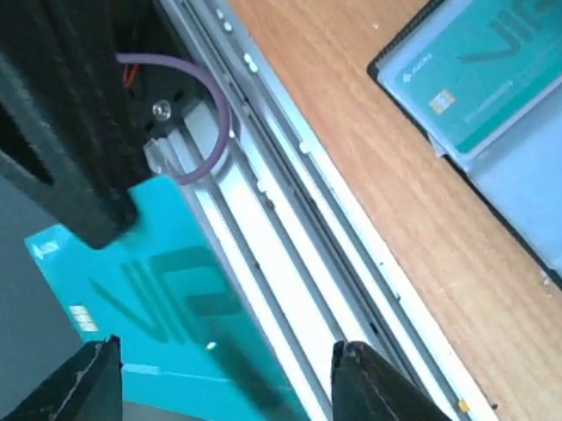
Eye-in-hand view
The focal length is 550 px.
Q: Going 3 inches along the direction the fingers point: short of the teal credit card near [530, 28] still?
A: Yes
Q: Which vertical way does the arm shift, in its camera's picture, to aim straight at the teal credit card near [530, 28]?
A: Up
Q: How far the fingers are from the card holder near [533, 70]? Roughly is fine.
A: Roughly 9 inches
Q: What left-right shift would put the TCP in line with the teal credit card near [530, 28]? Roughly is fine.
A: 5 inches to the right
